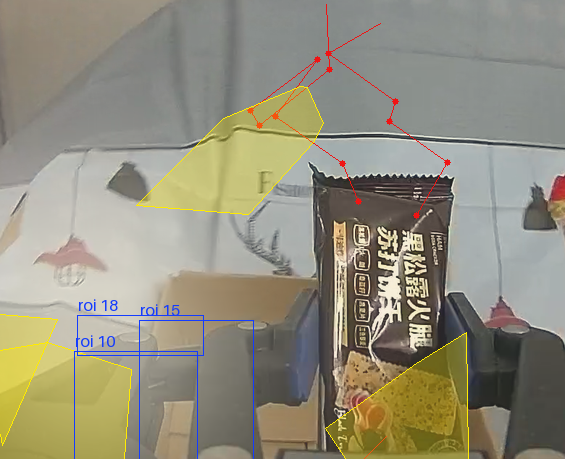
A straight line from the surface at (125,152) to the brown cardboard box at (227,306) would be 26.6 centimetres long.
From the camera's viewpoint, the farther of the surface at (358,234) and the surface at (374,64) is the surface at (374,64).
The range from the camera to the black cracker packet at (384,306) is 14.5 centimetres.
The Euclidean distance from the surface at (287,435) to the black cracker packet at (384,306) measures 39.6 centimetres.
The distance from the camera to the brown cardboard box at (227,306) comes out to 57.9 centimetres.
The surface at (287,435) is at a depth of 49.8 centimetres.
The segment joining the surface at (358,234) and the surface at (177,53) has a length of 65.9 centimetres.
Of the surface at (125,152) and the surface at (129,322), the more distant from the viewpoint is the surface at (125,152).
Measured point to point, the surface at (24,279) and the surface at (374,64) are 51.7 centimetres apart.
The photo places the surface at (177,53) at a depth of 73.7 centimetres.
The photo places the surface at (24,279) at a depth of 48.3 centimetres.
